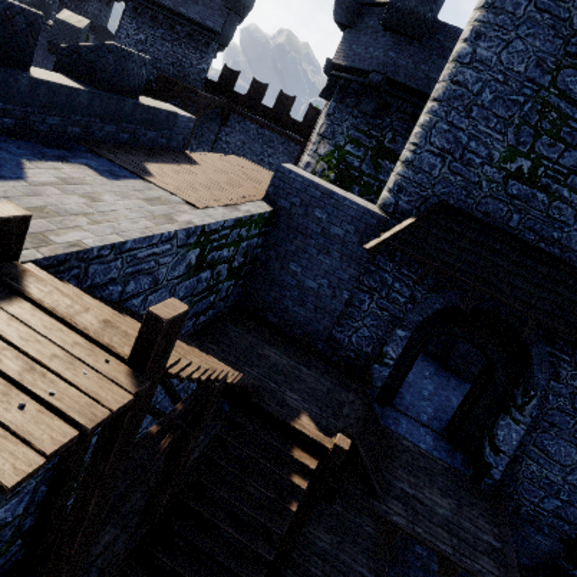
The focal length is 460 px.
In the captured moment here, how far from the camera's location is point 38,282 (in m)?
3.92

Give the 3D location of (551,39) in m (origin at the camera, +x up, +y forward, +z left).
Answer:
(5.11, 8.76, -5.39)

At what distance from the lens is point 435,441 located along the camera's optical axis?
481 inches

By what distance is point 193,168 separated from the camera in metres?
11.1

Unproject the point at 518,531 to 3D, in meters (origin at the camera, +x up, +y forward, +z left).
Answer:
(-5.65, 11.38, -5.45)

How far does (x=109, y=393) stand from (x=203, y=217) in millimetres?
5300

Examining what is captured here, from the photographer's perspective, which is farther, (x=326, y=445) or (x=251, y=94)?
(x=251, y=94)

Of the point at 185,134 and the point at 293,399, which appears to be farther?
the point at 185,134

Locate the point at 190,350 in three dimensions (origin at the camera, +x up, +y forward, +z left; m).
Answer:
(-0.73, 5.75, 1.19)

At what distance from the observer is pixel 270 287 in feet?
39.0

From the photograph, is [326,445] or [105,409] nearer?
[105,409]

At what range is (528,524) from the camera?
11.3 m

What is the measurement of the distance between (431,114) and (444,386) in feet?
30.2

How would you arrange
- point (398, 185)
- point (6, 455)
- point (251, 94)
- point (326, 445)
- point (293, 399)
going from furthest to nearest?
point (251, 94)
point (398, 185)
point (293, 399)
point (326, 445)
point (6, 455)

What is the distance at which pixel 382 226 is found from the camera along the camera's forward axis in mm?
10619

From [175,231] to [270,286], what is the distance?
5.14 metres

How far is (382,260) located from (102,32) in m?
39.6

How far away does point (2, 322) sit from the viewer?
11.0 feet

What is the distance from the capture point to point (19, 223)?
386cm

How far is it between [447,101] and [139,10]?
67.6 feet

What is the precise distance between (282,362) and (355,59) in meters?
10.8

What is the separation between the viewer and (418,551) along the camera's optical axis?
12325 millimetres

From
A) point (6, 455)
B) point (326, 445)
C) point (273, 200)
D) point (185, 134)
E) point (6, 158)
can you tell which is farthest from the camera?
point (185, 134)
